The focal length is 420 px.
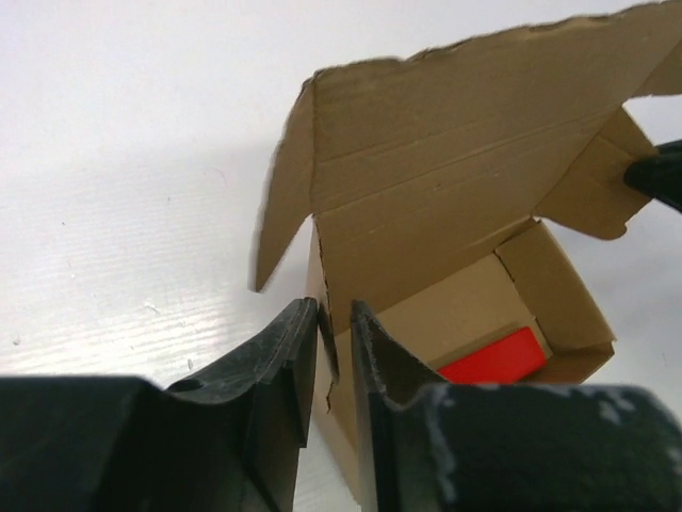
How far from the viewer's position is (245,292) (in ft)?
0.852

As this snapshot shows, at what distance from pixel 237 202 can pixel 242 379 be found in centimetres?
21.1

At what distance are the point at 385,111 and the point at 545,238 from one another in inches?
8.43

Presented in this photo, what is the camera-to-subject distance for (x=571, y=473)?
0.095ft

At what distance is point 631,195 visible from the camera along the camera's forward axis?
0.220 m

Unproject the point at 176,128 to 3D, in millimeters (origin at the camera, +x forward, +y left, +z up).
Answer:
(274, 109, 83)

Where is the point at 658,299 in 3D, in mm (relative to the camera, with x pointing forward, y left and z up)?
(356, -276, -39)

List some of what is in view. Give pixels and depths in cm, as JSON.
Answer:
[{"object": "box", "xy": [448, 181], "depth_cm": 16.6}, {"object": "red block", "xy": [496, 357], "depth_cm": 28.8}]

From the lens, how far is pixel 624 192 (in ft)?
0.722

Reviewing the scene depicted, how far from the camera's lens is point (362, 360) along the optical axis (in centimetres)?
8.9

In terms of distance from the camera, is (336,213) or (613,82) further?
(613,82)

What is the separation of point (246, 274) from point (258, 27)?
188 mm

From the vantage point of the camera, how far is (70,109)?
0.258 meters

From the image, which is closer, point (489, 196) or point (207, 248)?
point (489, 196)

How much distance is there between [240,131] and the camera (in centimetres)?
28.6

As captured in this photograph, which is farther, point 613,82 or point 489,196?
point 489,196

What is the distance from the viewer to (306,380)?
0.371 ft

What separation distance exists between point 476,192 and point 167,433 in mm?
179
